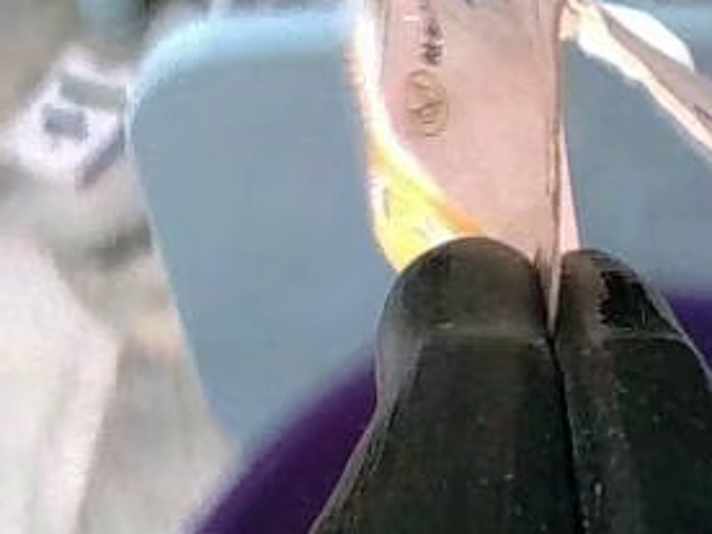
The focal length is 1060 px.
- Find the distance between pixel (434, 349) and the camera.
- about 3 in
- Does pixel (532, 414) appear deeper in the image than pixel (32, 254)?
- no
- Check whether the distance from the camera to pixel (156, 70) is below 7 in.
- no
- Which object has the greater depth, pixel (677, 509) or pixel (445, 78)?
- pixel (445, 78)
- Give me the range from the camera to pixel (581, 434).
- about 3 in
